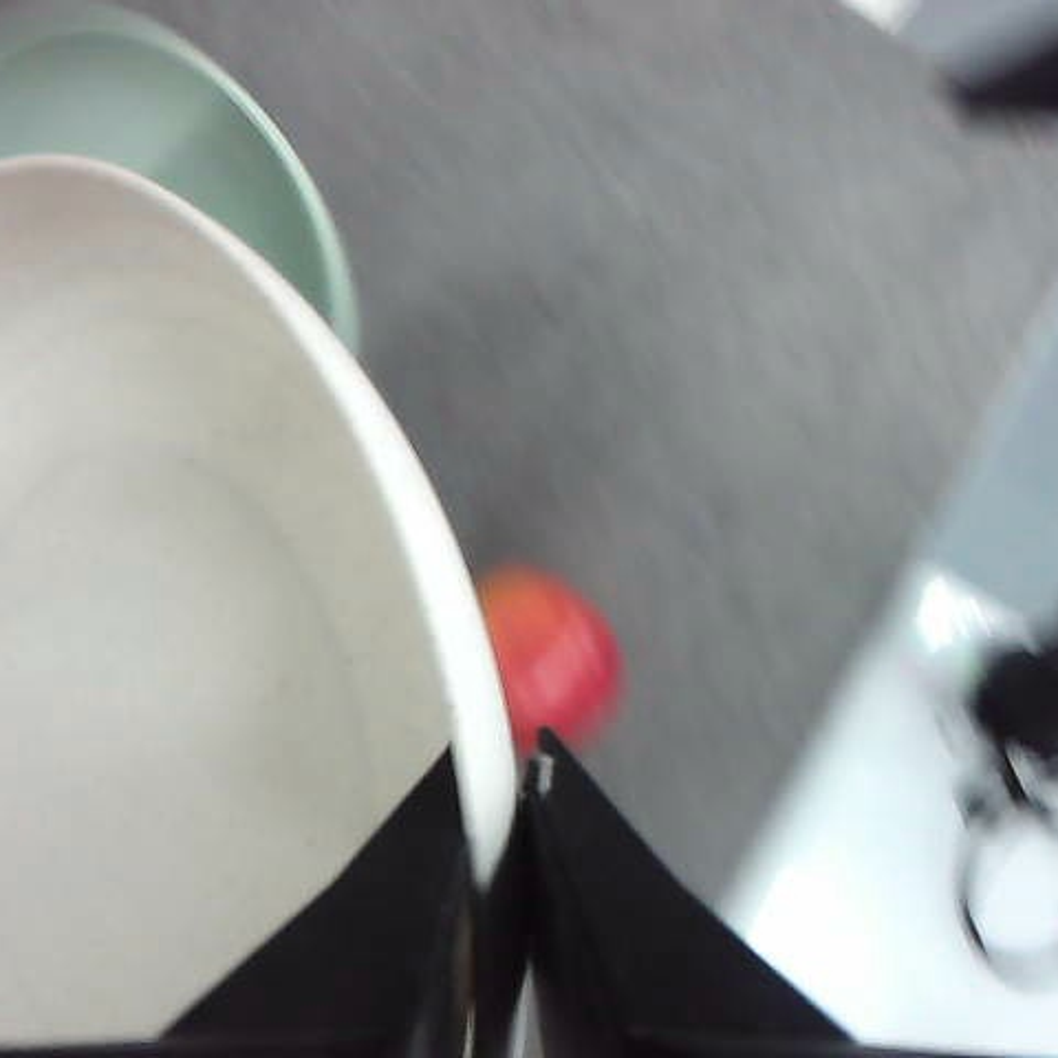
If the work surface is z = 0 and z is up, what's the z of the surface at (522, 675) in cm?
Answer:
7
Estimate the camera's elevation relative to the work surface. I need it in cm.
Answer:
45
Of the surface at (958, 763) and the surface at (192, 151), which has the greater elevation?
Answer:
surface at (192, 151)
